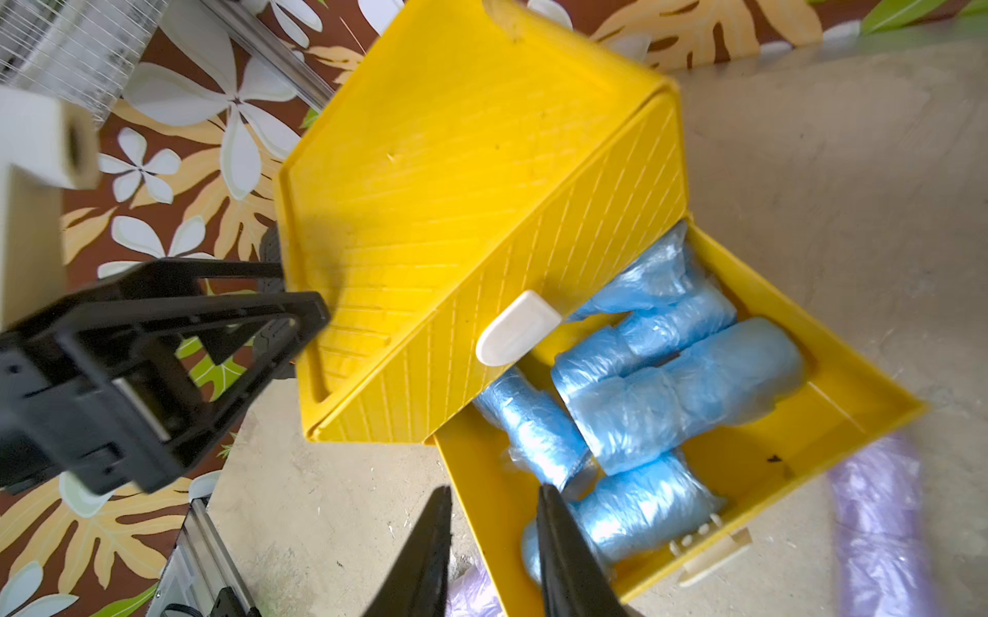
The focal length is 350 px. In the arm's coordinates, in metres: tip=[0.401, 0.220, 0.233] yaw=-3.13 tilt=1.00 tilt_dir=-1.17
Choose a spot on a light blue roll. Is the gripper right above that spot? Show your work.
Light blue roll: at (656, 332)
Spot straight below the gripper: (601, 493)
Error right in the picture: about 0.041 m
Error up in the picture: about 0.073 m
Picture right, in the arm's axes = (cos(yaw), sin(yaw)) = (cos(-3.13), sin(-3.13)) = (-1.000, -0.012)
Picture up, in the arm's axes = (-sin(yaw), cos(yaw)) = (0.012, -1.000)
Move = error right * picture right + error up * picture up = 0.041 * (-1.000, -0.012) + 0.073 * (0.012, -1.000) = (-0.040, -0.073) m
Goal = tip + move = (0.401, 0.220) + (-0.040, -0.073) = (0.361, 0.147) m
Distance to move = sqrt((-0.040)^2 + (-0.073)^2) = 0.083 m
Lined up (within 0.02 m)? 0.083 >= 0.02, so no
